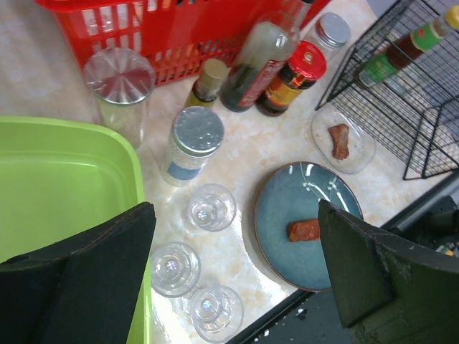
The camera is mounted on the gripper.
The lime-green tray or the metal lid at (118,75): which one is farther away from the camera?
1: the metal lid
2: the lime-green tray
2
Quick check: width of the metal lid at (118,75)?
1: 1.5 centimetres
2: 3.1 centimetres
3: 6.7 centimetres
3
